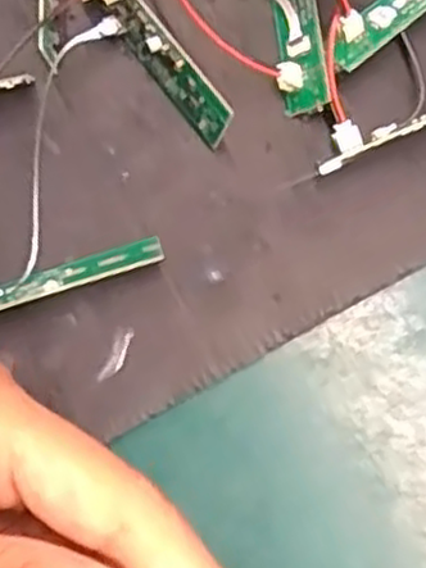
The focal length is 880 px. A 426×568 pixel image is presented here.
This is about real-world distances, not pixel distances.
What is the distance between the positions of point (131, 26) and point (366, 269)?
11.6cm

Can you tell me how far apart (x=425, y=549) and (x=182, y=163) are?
0.494 feet

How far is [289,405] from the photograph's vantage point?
0.975 ft

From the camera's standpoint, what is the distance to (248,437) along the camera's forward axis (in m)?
0.296

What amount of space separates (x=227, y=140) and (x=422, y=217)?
2.80 inches

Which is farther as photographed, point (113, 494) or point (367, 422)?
point (367, 422)

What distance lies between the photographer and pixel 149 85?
0.308 meters

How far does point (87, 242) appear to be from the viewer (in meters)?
0.300

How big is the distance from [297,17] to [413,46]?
0.042 meters

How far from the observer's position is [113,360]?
296 millimetres

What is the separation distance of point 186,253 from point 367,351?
7.0cm

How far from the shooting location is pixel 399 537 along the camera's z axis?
0.950 ft

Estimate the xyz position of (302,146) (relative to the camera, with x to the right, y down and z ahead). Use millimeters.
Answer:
(31, -47, 302)

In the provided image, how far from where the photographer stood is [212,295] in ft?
0.978

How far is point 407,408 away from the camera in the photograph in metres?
0.296

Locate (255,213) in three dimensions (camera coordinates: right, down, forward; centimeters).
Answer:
(1.5, -2.4, 29.8)

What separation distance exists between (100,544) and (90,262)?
0.134 m

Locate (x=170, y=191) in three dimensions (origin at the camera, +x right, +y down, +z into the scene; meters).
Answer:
(-0.015, -0.032, 0.301)

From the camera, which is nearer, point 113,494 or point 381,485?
point 113,494

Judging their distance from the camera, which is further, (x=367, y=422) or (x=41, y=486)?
(x=367, y=422)

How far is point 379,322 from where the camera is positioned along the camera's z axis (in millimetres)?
301
